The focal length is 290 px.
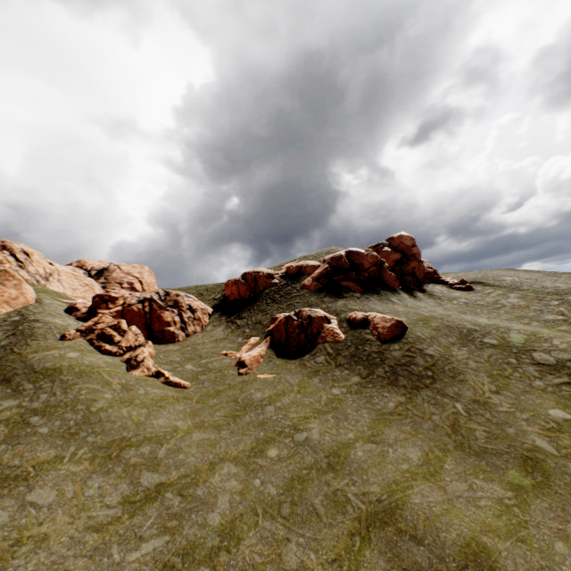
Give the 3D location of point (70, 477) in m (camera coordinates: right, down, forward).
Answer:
(-9.37, 8.40, 12.47)

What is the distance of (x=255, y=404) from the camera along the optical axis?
1895 centimetres

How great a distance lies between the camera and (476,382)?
61.4 ft

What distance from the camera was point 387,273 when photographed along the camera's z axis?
3434 centimetres

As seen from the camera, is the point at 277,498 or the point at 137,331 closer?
the point at 277,498

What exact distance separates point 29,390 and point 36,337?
23.5 ft

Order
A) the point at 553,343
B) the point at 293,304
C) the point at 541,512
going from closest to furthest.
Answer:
1. the point at 541,512
2. the point at 553,343
3. the point at 293,304

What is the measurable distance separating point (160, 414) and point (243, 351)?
1045cm

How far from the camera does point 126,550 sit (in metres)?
10.3

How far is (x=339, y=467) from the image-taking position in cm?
1359

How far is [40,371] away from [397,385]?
22985mm

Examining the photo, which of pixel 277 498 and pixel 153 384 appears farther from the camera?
pixel 153 384

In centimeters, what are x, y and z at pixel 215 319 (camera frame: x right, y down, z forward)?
(-856, 420, 3491)

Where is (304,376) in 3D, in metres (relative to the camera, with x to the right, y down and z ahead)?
(1.47, 6.93, 21.84)

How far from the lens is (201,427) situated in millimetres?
16656

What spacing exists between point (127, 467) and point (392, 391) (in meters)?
15.7

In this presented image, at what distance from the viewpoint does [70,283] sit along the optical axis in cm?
5028

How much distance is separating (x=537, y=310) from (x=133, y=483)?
39948mm

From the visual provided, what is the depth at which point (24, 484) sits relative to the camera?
38.9ft

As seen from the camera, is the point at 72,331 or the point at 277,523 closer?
the point at 277,523

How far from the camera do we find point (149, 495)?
12.3 metres

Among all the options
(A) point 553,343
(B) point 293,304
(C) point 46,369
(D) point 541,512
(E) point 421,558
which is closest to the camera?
(E) point 421,558

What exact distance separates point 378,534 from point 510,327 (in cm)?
2252
